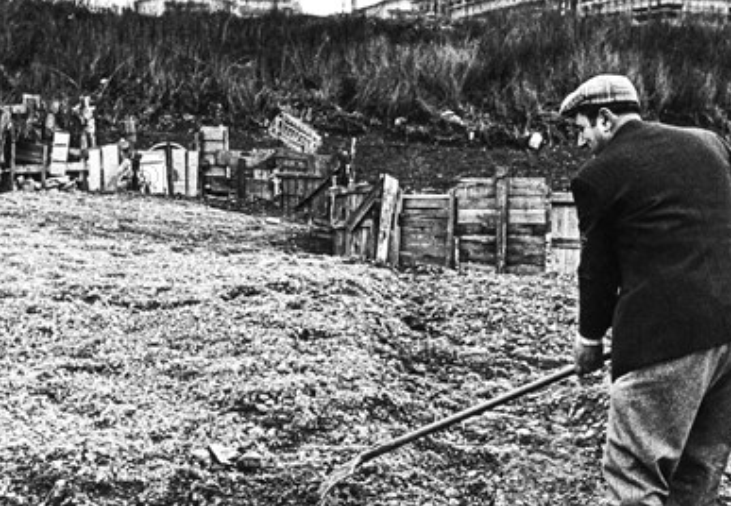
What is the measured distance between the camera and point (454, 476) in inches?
177

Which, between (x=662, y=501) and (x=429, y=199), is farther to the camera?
(x=429, y=199)

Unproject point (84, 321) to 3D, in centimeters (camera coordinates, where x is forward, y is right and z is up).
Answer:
(698, -204, -50)

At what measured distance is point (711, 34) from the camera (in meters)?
29.5

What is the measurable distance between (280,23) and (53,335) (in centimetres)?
2324

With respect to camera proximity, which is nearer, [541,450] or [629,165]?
[629,165]

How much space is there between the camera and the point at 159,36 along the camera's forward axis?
27.0 meters

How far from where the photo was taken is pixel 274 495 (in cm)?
421

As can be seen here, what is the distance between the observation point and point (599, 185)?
3054 millimetres

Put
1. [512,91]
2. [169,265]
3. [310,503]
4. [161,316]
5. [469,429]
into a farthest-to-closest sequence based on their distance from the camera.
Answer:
1. [512,91]
2. [169,265]
3. [161,316]
4. [469,429]
5. [310,503]

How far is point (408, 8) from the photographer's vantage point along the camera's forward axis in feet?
239

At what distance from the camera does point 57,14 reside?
28281 mm

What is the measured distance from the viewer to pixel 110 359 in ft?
20.1

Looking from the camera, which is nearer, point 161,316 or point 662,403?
point 662,403

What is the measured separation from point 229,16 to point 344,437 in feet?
84.3

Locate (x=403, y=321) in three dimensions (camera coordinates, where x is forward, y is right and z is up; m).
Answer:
(7.51, 0.29, -0.53)

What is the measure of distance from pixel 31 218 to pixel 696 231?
10705mm

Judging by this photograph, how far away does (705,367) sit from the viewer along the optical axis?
2987 mm

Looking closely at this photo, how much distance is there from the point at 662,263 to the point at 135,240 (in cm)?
883

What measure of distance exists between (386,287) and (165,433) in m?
3.90

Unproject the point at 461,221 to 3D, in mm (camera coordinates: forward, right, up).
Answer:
(9558, 931, 303)

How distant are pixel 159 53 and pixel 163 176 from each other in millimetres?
10198

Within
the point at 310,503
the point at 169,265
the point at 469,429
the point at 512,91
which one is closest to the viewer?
the point at 310,503
